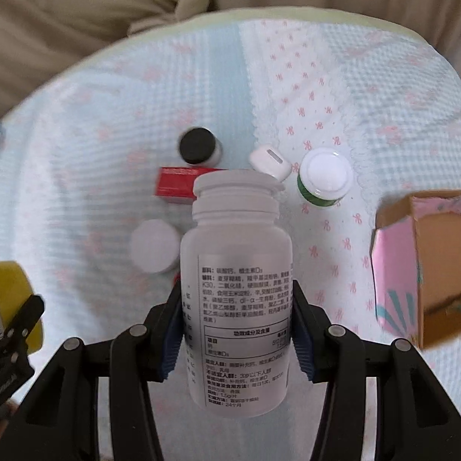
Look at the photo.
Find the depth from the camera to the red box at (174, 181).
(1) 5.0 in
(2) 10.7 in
(2)
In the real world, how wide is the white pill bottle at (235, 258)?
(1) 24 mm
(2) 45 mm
(2)
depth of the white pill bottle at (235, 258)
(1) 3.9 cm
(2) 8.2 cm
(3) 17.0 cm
(2)
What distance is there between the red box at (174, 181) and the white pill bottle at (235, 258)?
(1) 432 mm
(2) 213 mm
(2)
